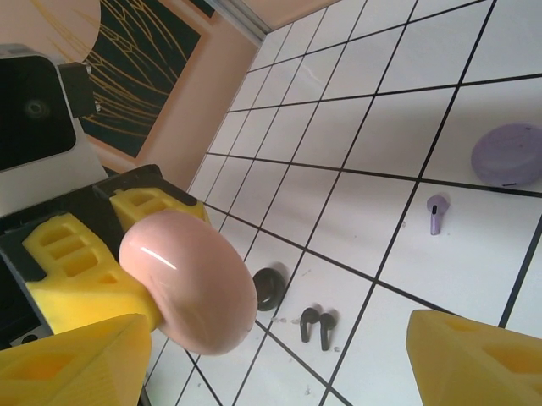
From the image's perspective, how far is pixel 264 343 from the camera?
364 millimetres

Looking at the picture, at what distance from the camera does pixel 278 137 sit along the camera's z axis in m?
0.522

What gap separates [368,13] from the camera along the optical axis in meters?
0.472

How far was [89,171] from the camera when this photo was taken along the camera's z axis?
166mm

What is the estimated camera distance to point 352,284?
0.312 meters

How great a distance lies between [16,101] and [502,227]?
291 millimetres

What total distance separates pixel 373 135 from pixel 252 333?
26.3 cm

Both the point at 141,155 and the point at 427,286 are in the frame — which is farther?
the point at 141,155

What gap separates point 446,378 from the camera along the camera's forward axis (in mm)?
74

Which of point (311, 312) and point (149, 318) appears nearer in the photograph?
point (149, 318)

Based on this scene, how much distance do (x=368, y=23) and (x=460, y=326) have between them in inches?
19.23

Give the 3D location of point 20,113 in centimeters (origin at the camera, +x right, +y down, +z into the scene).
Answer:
(-9.8, -3.6, 13.0)

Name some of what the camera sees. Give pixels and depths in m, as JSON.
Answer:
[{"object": "black round case", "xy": [268, 289], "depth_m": 0.369}, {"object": "lilac case", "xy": [508, 155], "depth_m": 0.236}]

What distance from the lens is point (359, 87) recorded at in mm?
422

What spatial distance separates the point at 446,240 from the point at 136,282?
0.794ft

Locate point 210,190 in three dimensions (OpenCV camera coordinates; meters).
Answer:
(-0.113, -0.030, 0.629)

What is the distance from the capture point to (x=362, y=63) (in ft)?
1.437

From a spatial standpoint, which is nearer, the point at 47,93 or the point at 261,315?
the point at 47,93
